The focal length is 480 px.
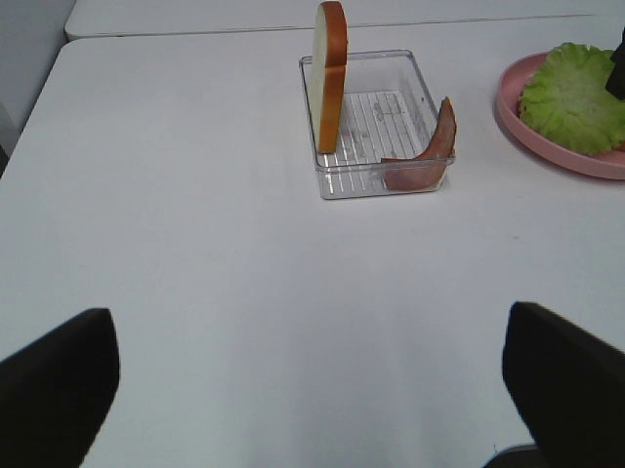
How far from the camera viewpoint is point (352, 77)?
59.3cm

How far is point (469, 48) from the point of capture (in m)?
0.668

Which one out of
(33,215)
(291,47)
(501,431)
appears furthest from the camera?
(291,47)

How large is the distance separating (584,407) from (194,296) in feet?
1.174

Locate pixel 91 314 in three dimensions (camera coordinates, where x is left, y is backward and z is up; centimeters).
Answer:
(5.0, -11.0, -2.3)

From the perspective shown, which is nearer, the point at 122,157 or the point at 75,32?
the point at 122,157

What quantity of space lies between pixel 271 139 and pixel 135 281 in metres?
0.217

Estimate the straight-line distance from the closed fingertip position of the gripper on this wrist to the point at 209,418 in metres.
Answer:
0.266

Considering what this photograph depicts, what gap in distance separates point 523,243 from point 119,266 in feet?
1.215

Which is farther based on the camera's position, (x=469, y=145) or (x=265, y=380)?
(x=469, y=145)

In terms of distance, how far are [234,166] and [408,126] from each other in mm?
207

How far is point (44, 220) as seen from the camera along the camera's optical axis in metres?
0.468

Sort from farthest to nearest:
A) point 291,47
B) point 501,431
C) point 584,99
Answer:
point 291,47
point 584,99
point 501,431

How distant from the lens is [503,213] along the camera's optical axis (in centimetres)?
47.5

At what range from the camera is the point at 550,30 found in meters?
0.695

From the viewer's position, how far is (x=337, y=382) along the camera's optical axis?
0.365 m

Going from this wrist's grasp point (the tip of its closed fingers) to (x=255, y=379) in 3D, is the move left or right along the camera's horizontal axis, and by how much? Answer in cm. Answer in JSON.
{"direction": "left", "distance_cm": 4.2}

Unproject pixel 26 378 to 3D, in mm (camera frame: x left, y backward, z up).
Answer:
(49, -85, -29)

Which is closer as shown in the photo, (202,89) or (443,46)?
(202,89)

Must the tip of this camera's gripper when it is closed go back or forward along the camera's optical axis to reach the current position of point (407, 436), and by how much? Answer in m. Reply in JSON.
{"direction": "forward", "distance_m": 0.220}

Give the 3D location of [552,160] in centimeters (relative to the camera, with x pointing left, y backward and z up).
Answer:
(-25.2, -50.6, 5.5)

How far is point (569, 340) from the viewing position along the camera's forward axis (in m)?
0.097

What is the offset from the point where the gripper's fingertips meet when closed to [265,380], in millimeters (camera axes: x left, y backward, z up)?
(34, -245, -96)

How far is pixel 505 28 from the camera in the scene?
2.295ft

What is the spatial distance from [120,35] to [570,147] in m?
0.599

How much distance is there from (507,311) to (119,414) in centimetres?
31.3

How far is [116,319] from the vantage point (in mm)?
400
